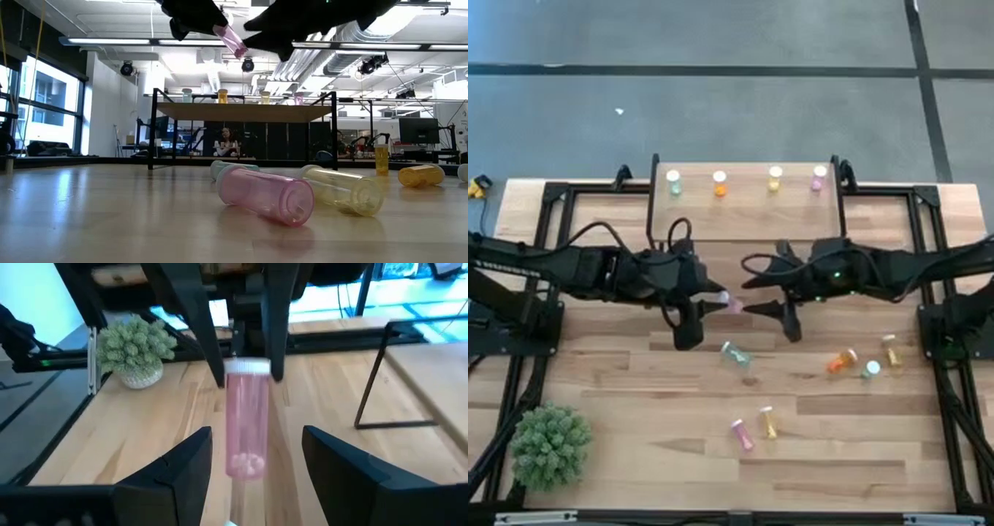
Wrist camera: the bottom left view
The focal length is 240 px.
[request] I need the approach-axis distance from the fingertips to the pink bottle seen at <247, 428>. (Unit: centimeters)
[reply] 2.0
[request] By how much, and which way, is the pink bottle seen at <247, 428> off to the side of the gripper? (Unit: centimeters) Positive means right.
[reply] -0.5
